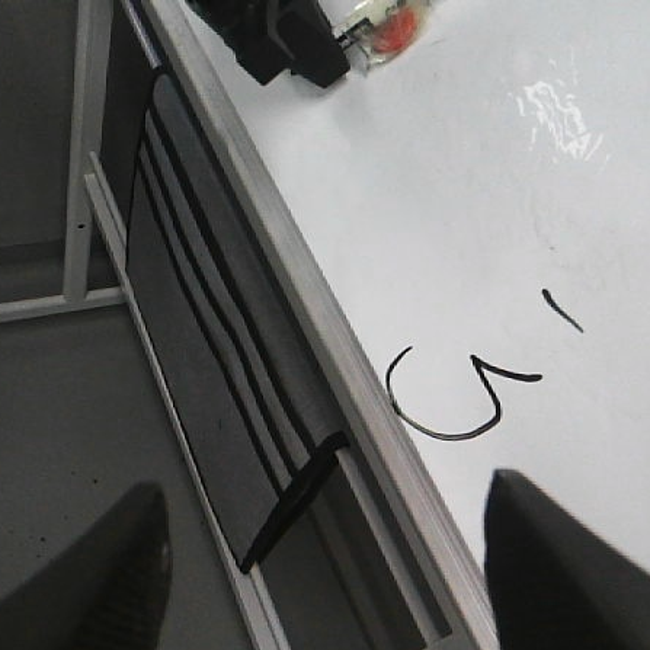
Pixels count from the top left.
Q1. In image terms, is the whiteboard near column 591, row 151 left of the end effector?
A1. No.

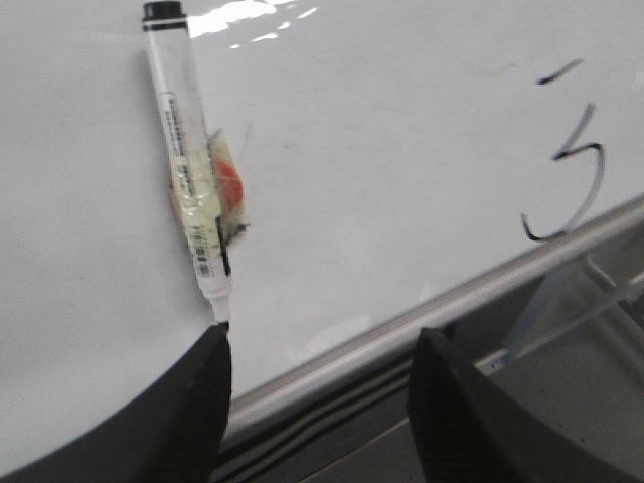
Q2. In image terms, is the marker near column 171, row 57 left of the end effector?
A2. Yes.

